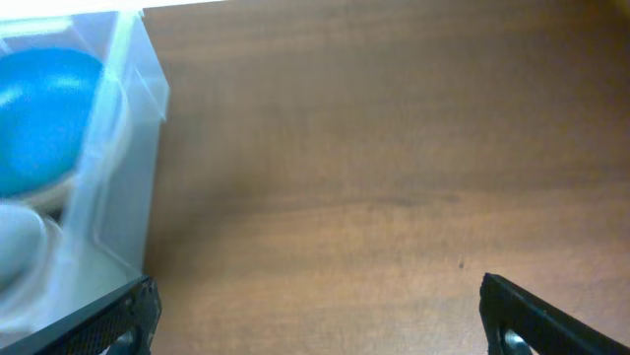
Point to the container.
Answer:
(109, 159)

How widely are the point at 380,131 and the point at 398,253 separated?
0.16 meters

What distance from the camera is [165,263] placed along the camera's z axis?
33.0 cm

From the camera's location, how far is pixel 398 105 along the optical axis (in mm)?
426

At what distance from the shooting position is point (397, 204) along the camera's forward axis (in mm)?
356

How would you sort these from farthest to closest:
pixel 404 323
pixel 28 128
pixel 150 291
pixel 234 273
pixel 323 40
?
pixel 323 40 > pixel 28 128 > pixel 234 273 > pixel 404 323 > pixel 150 291

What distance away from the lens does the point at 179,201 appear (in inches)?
14.37

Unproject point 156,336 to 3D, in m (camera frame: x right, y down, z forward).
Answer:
(-0.147, 0.150, 0.297)

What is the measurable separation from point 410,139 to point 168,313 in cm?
32.9

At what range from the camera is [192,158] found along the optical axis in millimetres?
393

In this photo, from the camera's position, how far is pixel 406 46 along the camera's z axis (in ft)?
1.58

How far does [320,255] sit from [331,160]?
117 millimetres

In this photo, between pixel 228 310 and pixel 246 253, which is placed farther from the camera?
pixel 246 253

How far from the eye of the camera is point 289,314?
0.30m

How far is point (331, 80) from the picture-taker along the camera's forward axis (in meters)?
0.45

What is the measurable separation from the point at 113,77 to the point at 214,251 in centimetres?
18.9

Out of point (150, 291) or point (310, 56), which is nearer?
point (150, 291)

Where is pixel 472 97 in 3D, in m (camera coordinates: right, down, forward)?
(0.216, -0.107, 0.429)
